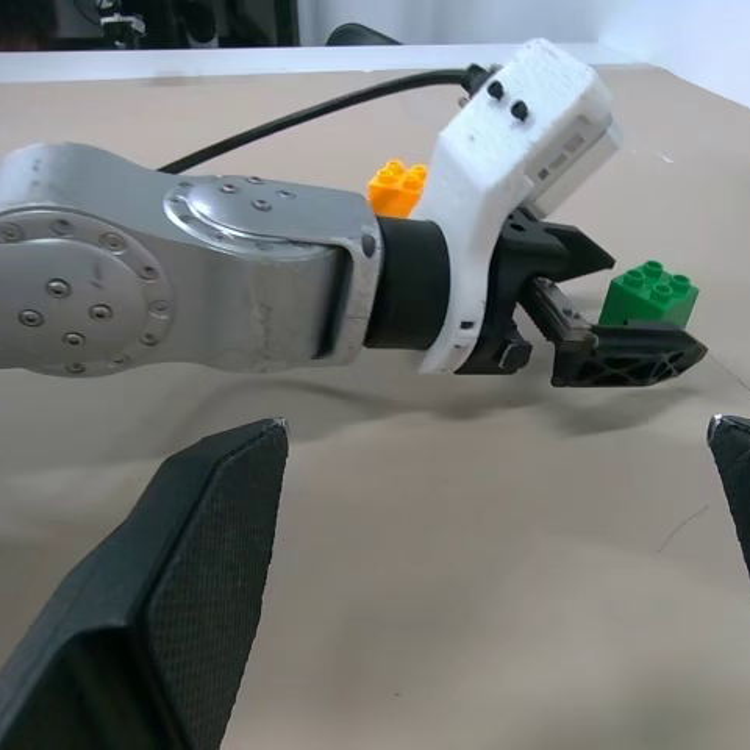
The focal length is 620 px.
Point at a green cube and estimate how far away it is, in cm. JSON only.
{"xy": [647, 292], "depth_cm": 27.6}
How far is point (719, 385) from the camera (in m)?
0.28
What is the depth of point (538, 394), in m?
0.27
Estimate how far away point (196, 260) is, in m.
0.17
